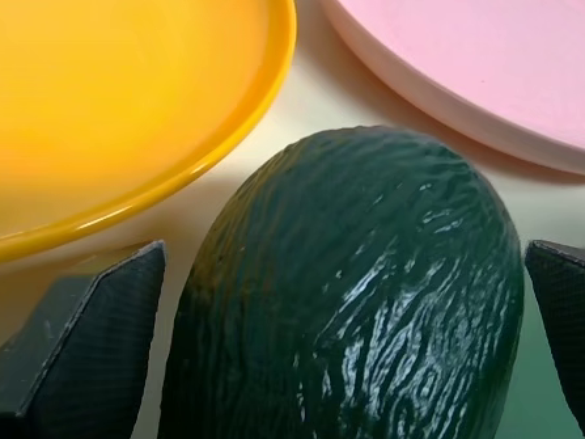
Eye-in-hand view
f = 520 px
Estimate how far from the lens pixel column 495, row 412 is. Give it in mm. Roughly 75 mm.
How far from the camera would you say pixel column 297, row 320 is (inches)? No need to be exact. That's 3 in.
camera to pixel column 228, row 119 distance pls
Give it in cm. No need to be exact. Approximately 15 cm.
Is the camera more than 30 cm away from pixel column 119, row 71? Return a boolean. False
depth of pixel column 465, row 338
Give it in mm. 71 mm, roughly.
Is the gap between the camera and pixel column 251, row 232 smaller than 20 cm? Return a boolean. True
